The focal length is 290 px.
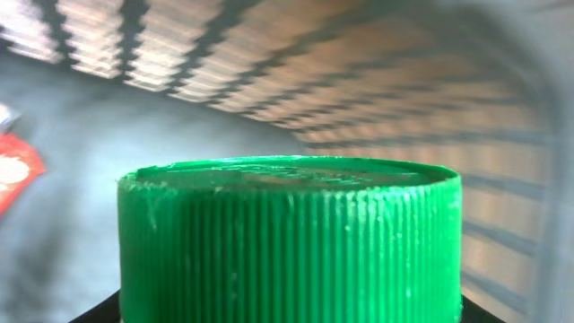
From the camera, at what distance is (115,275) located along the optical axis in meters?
0.260

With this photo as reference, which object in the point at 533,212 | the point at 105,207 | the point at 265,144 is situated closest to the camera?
the point at 533,212

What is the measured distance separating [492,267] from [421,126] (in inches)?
4.30

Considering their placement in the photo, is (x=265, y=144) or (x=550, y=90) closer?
(x=550, y=90)

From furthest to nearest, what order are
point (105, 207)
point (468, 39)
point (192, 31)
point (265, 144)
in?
point (265, 144) > point (105, 207) > point (192, 31) > point (468, 39)

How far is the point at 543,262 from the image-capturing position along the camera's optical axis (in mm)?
177

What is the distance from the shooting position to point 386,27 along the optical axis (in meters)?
0.124

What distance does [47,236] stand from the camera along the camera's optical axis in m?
0.234

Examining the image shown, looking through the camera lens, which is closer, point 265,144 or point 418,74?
point 418,74

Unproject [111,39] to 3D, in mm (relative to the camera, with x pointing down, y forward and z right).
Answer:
(-73, 172, -105)

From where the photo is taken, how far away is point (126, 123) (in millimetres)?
260

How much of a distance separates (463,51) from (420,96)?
0.175ft

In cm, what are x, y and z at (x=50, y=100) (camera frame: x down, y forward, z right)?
(-4.9, 23.0, -19.0)

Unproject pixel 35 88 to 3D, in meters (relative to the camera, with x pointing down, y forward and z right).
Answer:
(-0.058, 0.225, -0.197)

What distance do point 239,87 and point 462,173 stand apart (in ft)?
0.591

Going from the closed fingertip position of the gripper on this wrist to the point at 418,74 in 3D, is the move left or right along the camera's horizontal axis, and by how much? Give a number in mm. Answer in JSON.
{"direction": "right", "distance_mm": 72}

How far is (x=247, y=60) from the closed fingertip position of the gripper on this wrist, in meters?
0.124

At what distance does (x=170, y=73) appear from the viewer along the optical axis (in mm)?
212

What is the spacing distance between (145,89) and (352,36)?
0.202 meters

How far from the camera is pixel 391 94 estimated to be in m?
0.190

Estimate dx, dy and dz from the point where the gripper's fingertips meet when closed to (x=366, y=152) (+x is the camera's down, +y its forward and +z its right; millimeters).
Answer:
(-44, 190, 78)

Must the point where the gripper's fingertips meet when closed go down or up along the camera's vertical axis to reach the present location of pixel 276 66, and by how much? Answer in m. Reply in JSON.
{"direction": "up", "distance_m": 0.092}

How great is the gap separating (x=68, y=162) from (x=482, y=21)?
0.294 meters

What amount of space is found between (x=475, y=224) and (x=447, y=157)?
0.052 metres

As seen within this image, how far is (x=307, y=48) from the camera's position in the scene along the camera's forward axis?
0.149 metres

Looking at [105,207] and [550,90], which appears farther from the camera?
[105,207]

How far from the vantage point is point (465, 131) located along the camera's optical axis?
0.203m
